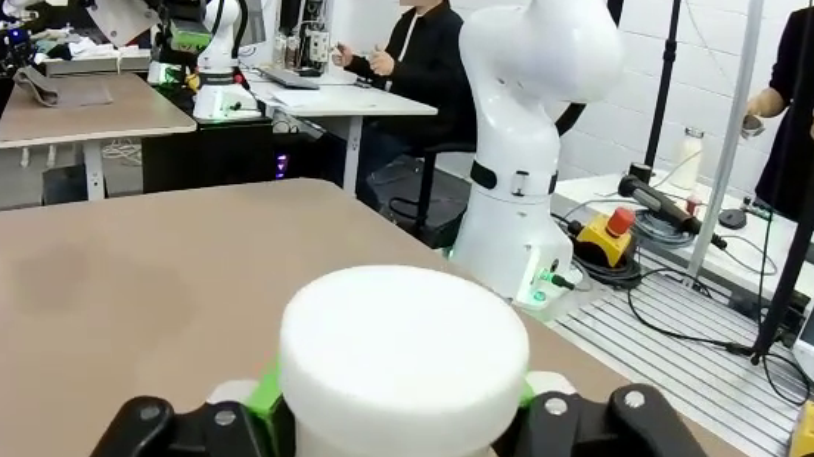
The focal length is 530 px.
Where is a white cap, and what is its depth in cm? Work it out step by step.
Pixel: (404, 358)
Edge pixels: (280, 365), (525, 365)
Apparent span = 525 − 280 = 245 px
Actual span ≈ 4.7 cm
Depth = focal length × actual span ÷ apparent span = 530 × 4.7 ÷ 245 = 10.2 cm
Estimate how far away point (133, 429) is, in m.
0.093
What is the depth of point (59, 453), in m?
0.232
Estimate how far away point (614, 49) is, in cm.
55.8
